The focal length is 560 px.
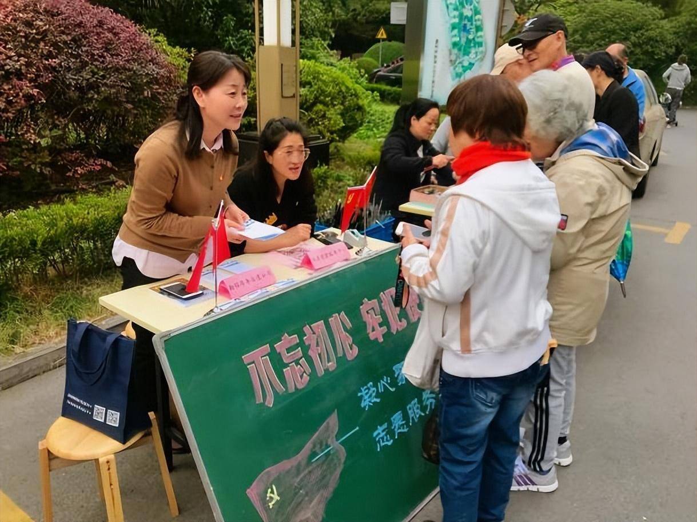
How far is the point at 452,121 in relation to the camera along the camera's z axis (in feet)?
5.25

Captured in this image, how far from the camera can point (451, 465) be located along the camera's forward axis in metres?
1.85

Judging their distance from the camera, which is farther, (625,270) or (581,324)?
(625,270)

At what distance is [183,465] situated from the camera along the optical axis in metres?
2.52

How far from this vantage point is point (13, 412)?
2.85 meters

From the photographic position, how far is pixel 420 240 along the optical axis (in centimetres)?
190

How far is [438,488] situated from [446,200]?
135 centimetres

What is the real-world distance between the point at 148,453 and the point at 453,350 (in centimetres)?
168

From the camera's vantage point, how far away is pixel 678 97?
14.4 metres

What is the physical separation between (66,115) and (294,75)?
204cm

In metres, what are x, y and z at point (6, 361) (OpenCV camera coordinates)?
(-1.87, 0.55, 3.09)

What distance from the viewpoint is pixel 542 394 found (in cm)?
232

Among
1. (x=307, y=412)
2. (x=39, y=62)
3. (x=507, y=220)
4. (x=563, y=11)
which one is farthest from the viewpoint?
(x=563, y=11)

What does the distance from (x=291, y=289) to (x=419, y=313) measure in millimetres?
731

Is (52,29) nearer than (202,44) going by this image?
Yes

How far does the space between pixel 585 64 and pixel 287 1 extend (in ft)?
8.03

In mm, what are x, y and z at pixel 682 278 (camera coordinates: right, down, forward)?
(2972, 160, 5014)

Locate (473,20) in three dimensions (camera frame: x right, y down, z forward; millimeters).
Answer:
(1165, -2247, 5265)

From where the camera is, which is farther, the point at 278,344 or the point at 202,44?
the point at 202,44

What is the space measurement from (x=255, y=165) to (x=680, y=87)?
1490 centimetres

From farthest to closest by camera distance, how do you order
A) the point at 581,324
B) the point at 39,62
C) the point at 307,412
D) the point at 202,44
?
1. the point at 202,44
2. the point at 39,62
3. the point at 581,324
4. the point at 307,412

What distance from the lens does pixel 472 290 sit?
63.4 inches

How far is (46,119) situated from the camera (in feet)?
15.6
